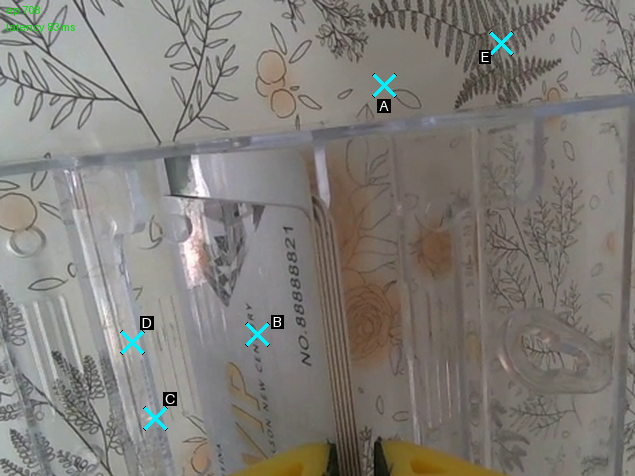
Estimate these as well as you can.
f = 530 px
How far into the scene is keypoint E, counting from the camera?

196 millimetres

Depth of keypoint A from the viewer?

174 millimetres

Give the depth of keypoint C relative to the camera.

151 millimetres

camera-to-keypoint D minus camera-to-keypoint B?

42 millimetres

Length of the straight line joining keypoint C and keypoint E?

176 millimetres

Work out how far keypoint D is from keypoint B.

58 millimetres

